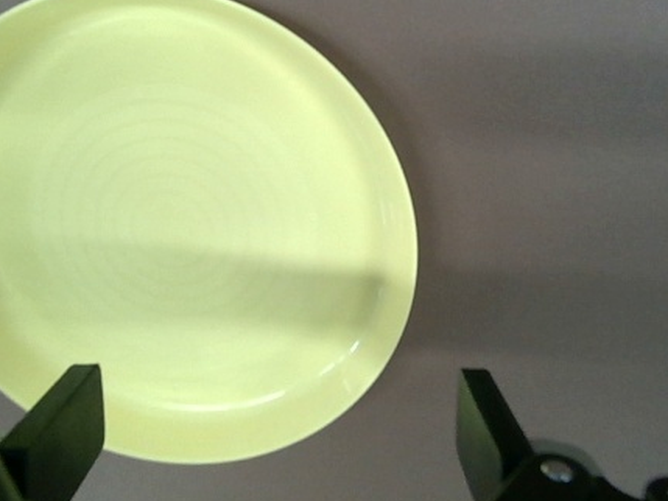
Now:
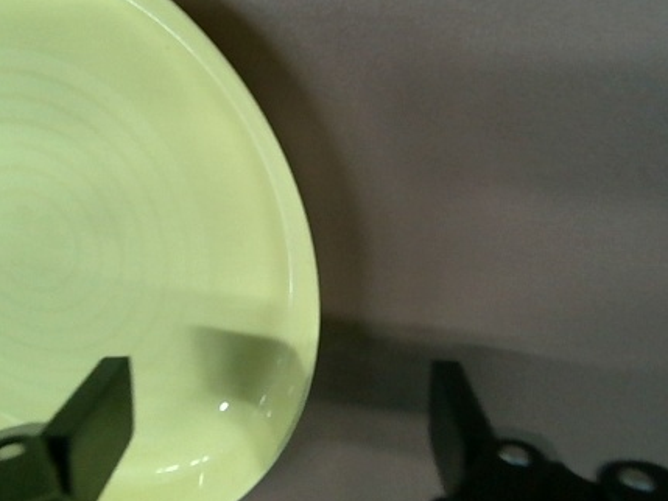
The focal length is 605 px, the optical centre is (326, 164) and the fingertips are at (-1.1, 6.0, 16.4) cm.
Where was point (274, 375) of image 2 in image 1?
[378, 304]
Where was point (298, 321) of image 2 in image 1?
[397, 263]
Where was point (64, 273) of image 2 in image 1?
[199, 250]
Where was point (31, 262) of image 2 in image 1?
[171, 245]
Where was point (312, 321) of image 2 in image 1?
[410, 260]
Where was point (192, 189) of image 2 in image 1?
[307, 173]
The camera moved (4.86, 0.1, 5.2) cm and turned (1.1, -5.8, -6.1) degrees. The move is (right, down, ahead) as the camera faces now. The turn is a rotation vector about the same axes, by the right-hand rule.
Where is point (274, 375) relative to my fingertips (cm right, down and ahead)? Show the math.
Same point in image 1: (378, 304)
Lens distortion: small
Corrected for the turn = (378, 304) rotated by (-1.1, 5.8, 6.1) degrees = (425, 326)
Disparity in x = 425 - 274 = 151 px
Pixels from centre = 425 - 326 = 99 px
Depth = (focal length * move right - pixels from centre * move ahead) / disparity = (605 * 4.86 - 99 * 5.2) / 151 = (2940.3 - 514.8) / 151 = 2425.5 / 151 = 16.1 cm
Right of the camera = (x - centre x) * depth / focal length = (274 - 326) * 16.1 / 605 = -1.4 cm
Down from the camera = (y - centre y) * depth / focal length = (375 - 164) * 16.1 / 605 = 5.6 cm
Offset = (right, down, depth) - fingertips = (-1.4, 5.6, 16.1) - (-1.1, 6.0, 16.4) = (-0.3, -0.4, -0.3) cm
Between the fingers? yes
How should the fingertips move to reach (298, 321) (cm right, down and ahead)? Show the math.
Same point in image 1: (397, 263)
Lens distortion: small
Corrected for the turn = (397, 263) rotated by (-1.1, 5.8, 6.1) degrees = (448, 287)
Disparity in x = 448 - 298 = 150 px
Pixels from centre = 448 - 326 = 122 px
Depth = (focal length * move right - pixels from centre * move ahead) / disparity = (605 * 4.86 - 122 * 5.2) / 150 = (2940.3 - 634.4) / 150 = 2305.9 / 150 = 15.4 cm
Right of the camera = (x - centre x) * depth / focal length = (298 - 326) * 15.4 / 605 = -0.7 cm
Down from the camera = (y - centre y) * depth / focal length = (321 - 164) * 15.4 / 605 = 4.0 cm
Offset = (right, down, depth) - fingertips = (-0.7, 4.0, 15.4) - (-1.1, 6.0, 16.4) = (0.4, -2.0, -1.0) cm
Between the fingers? no
